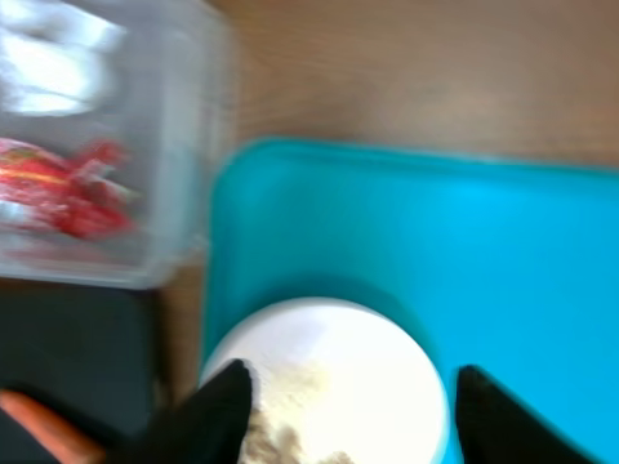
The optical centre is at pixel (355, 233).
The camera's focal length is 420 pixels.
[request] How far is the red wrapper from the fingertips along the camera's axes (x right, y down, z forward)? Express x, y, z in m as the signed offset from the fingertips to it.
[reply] [-0.232, -0.064, 0.204]
